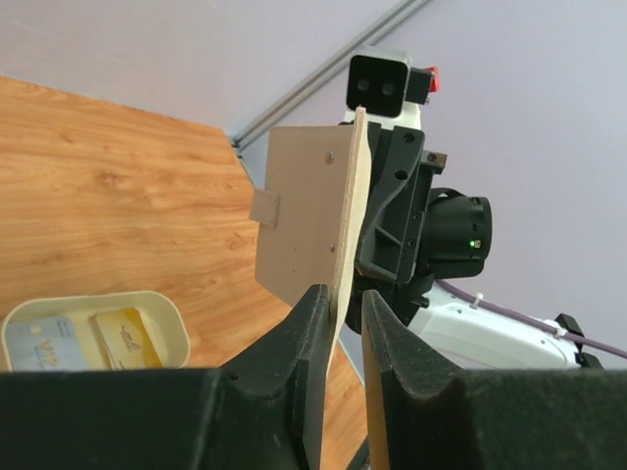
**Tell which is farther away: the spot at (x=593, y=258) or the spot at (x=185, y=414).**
spot at (x=593, y=258)

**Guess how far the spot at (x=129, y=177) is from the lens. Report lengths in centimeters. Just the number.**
65.3

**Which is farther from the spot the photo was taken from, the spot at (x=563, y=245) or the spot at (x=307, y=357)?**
spot at (x=563, y=245)

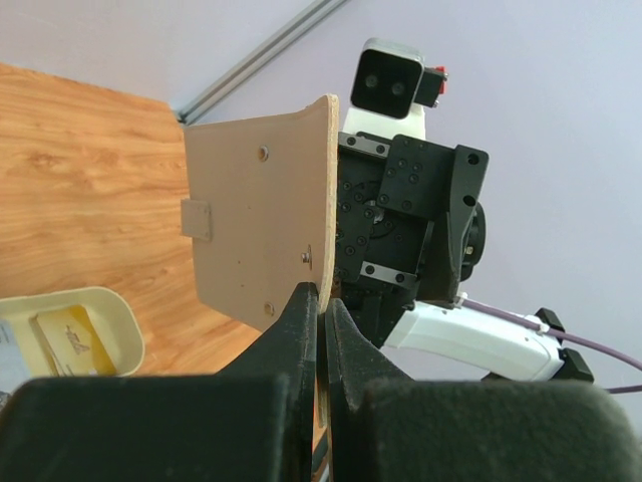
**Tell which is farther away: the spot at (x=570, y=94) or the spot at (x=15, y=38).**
spot at (x=570, y=94)

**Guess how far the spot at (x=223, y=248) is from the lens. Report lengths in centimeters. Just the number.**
20.5

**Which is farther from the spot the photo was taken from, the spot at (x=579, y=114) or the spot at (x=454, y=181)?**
spot at (x=579, y=114)

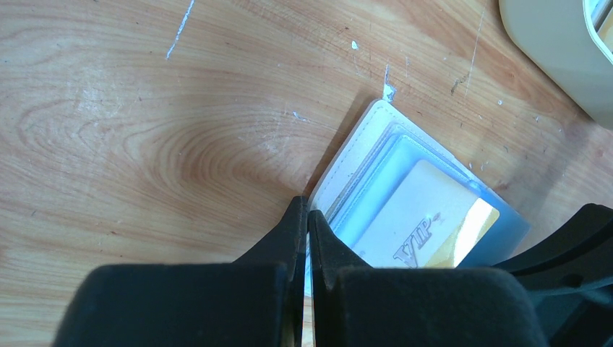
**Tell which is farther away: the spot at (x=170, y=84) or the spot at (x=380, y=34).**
spot at (x=380, y=34)

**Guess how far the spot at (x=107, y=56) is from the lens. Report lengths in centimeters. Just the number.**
10.4

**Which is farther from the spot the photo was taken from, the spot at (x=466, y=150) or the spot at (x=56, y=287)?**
spot at (x=466, y=150)

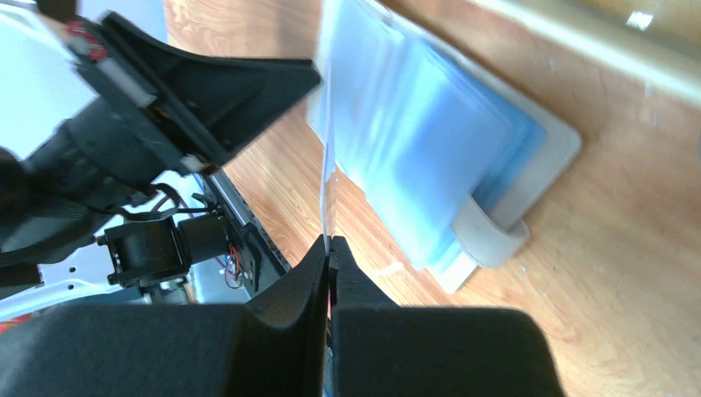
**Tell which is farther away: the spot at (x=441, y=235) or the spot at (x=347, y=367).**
spot at (x=441, y=235)

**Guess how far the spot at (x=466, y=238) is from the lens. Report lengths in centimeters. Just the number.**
15.0

